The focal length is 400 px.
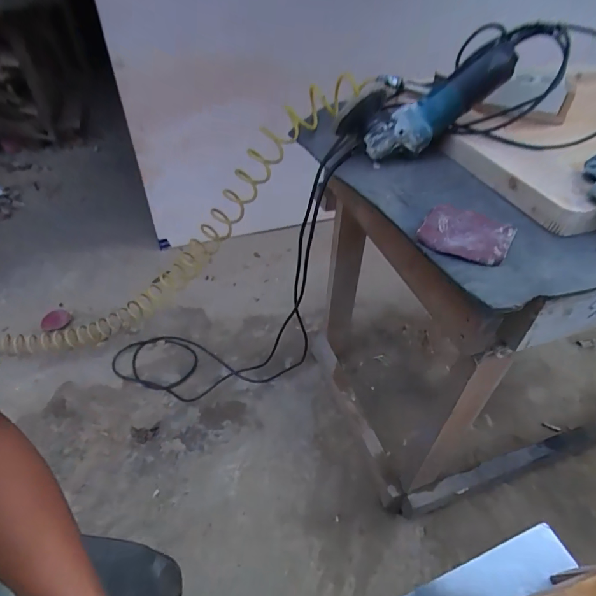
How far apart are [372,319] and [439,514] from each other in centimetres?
72.8

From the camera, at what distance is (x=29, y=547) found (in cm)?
33.1

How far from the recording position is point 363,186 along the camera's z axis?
0.654 meters

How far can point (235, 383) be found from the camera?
53.52 inches

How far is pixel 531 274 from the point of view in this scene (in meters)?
0.475

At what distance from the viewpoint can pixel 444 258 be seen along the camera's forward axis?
50.3 cm

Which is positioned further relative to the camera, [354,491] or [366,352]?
[366,352]

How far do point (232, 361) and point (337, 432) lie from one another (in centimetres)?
44.5

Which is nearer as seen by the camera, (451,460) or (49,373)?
(451,460)

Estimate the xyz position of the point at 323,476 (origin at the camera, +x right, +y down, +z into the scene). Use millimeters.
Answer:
(72, 497, 1126)

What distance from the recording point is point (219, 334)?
151.2cm

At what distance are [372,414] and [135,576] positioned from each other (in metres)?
0.896

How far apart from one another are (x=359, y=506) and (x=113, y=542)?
0.691 m

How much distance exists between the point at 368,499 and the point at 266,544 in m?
0.294

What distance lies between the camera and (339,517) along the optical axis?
1053mm

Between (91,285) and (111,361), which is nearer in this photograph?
(111,361)

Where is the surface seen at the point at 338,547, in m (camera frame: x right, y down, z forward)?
(0.101, 0.620, 1.006)

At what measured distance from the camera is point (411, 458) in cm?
109.6

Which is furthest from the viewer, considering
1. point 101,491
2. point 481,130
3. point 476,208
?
point 101,491

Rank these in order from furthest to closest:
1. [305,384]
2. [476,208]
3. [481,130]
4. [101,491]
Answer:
[305,384], [101,491], [481,130], [476,208]

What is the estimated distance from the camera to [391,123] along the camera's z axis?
66.9cm

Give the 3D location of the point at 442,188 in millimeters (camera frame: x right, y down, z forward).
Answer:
(219, -165, 611)

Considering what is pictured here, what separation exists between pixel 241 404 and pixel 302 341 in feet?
1.117
